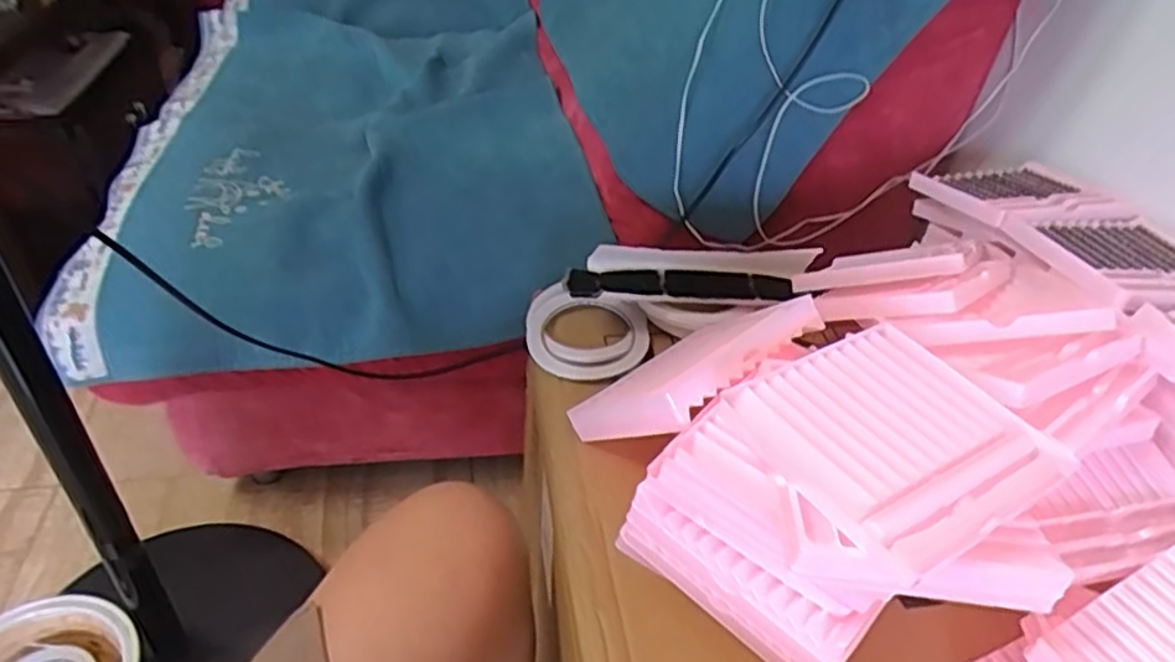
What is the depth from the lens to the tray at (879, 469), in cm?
40.5
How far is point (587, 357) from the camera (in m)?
0.601
